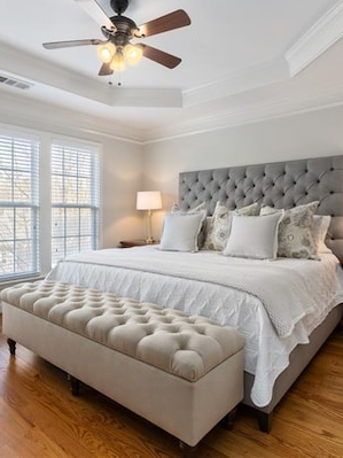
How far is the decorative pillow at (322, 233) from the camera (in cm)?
330.9
